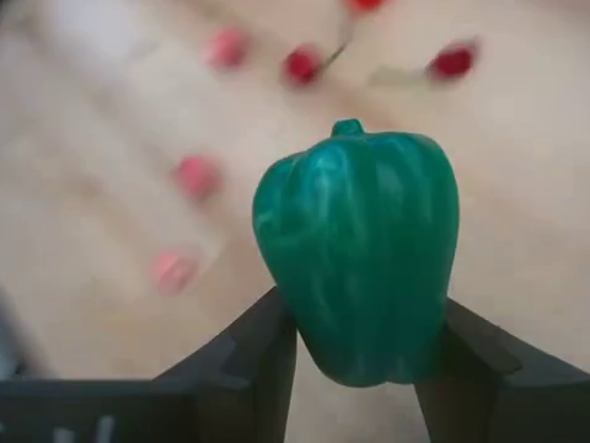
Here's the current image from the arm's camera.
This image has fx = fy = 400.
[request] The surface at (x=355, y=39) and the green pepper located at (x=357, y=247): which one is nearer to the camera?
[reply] the green pepper located at (x=357, y=247)
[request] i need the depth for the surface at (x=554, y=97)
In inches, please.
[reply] roughly 8.9 inches
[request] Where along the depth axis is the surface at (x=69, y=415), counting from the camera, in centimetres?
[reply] roughly 3.5 centimetres
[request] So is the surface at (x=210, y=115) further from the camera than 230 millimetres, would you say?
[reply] yes
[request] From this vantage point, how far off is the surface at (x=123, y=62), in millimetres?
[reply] roughly 369 millimetres
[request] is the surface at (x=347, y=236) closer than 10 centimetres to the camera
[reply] yes
